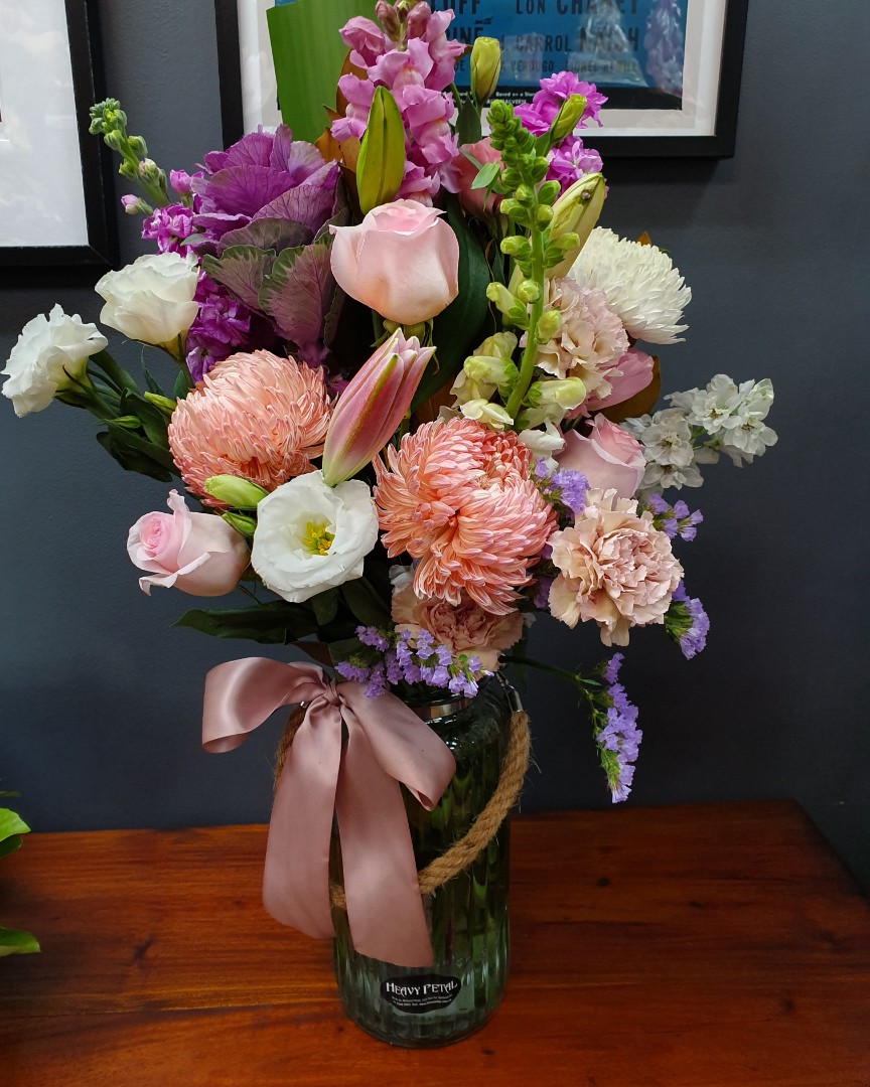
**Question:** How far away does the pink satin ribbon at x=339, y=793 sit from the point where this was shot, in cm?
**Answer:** 77.2

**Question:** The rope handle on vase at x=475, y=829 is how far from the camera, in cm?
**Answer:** 78.6

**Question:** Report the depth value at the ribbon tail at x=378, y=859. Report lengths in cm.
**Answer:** 77.1

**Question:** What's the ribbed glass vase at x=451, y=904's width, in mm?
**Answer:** 120

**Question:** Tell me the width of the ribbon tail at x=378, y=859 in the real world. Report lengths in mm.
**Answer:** 43

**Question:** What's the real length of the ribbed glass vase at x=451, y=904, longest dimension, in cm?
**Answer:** 25.4

